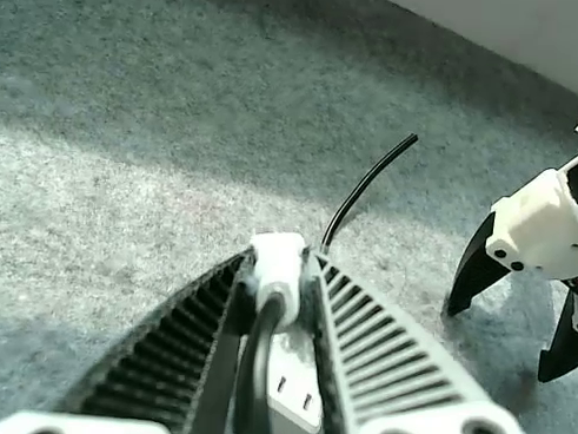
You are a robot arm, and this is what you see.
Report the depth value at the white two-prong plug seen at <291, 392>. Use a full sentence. The estimated depth of the white two-prong plug seen at <291, 392> from the camera is 20.1cm.
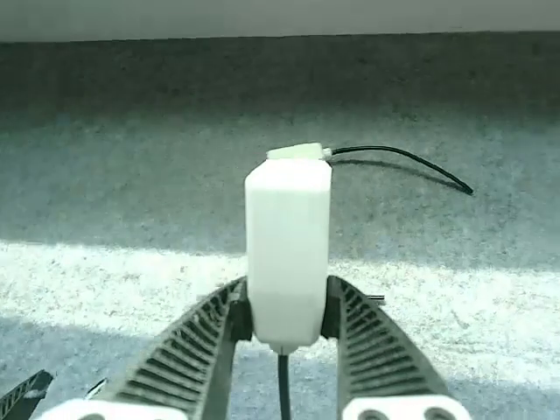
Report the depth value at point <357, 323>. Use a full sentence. The estimated depth of point <357, 323> from the camera is 10.2cm.
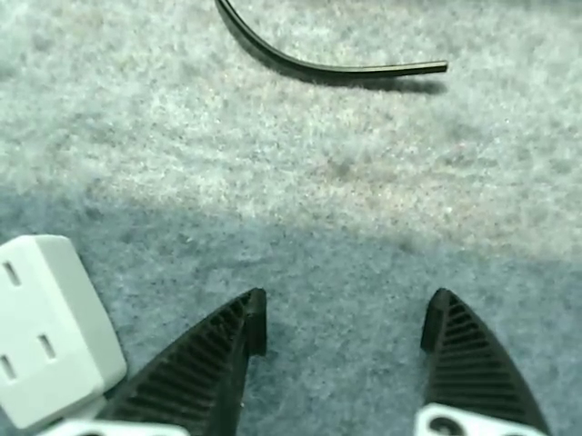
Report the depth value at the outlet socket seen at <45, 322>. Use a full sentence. The estimated depth of the outlet socket seen at <45, 322> from the camera is 11.4cm.
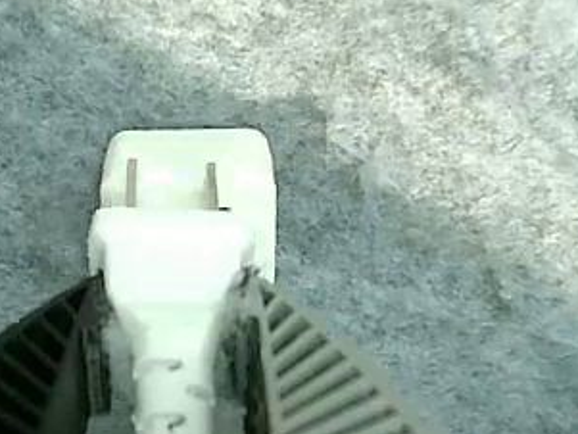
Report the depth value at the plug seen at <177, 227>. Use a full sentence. The estimated depth of the plug seen at <177, 227> from the camera is 13.0cm.
